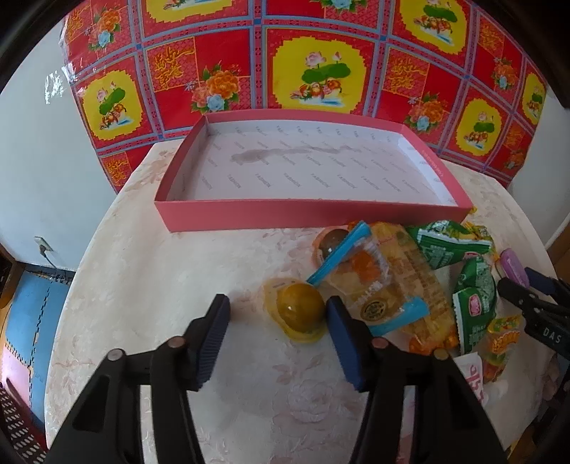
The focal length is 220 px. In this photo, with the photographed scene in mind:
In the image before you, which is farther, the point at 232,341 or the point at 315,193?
the point at 315,193

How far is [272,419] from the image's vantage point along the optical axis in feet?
0.282

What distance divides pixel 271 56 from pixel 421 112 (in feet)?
0.720

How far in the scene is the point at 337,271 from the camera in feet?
0.411

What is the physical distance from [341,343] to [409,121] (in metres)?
0.312

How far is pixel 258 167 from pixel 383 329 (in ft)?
0.585

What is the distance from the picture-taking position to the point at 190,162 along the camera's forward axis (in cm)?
20.1

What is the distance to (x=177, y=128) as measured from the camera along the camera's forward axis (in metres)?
0.253

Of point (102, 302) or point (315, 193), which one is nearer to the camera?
point (102, 302)

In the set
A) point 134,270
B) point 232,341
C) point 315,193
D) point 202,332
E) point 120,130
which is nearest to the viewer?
point 202,332

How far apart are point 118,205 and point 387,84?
34.5cm

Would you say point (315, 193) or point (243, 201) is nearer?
point (243, 201)

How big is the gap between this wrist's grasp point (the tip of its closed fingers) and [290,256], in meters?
0.032

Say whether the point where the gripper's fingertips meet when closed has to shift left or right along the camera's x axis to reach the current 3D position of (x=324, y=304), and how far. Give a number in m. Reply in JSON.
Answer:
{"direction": "right", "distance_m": 0.026}

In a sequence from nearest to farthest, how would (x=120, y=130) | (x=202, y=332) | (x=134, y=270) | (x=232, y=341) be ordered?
1. (x=202, y=332)
2. (x=232, y=341)
3. (x=134, y=270)
4. (x=120, y=130)

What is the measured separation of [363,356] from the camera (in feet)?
0.219

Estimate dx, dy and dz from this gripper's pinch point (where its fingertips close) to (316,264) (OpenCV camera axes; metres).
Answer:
(0.027, -0.021, 0.008)

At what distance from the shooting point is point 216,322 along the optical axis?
0.310 ft

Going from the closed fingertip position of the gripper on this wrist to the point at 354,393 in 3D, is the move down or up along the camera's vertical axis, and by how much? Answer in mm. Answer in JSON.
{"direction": "down", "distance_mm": 47}

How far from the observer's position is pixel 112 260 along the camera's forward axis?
13.7cm

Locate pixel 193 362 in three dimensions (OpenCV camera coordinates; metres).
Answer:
(-0.029, 0.042, 0.066)

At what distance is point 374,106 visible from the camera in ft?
0.749

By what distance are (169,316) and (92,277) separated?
3.23 inches

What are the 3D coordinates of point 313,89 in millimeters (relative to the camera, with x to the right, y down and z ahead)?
(46, -189, 218)

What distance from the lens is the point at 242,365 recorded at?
104 millimetres

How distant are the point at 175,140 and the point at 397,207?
11.20 inches

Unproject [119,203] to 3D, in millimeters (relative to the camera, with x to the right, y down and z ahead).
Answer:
(-157, -40, 176)
